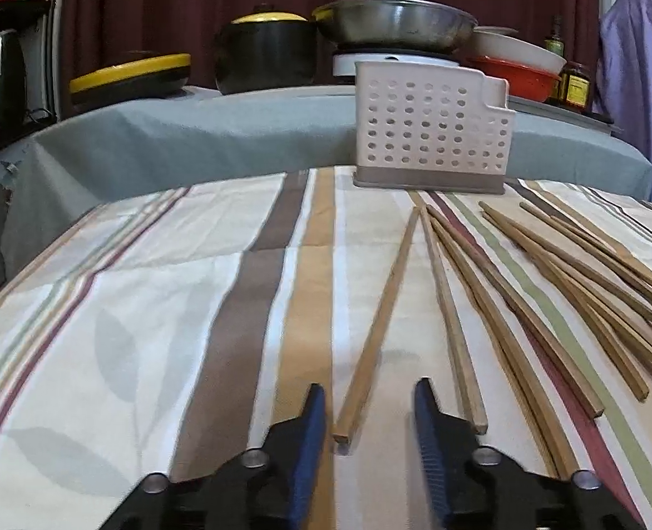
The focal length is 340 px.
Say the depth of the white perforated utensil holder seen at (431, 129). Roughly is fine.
Maybe 34 centimeters.

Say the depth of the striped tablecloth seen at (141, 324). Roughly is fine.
Maybe 18 centimeters.

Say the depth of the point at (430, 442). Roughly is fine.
Maybe 8 centimeters.

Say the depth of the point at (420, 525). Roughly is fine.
Maybe 8 centimeters.

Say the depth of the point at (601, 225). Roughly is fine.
Maybe 30 centimeters.

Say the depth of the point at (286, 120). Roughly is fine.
Maybe 50 centimeters.

